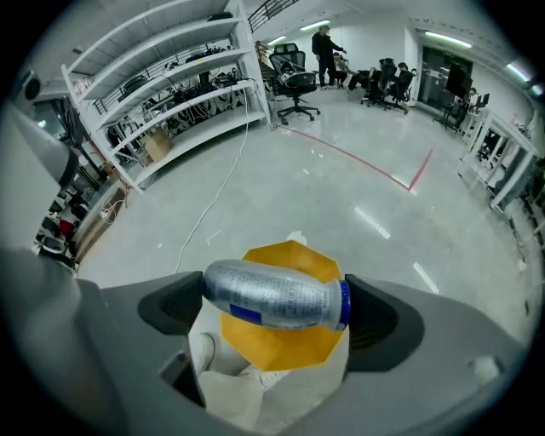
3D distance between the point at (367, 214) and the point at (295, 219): 14.0 inches.
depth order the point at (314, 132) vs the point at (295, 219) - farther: The point at (314, 132).
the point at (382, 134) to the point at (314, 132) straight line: 30.8 inches.
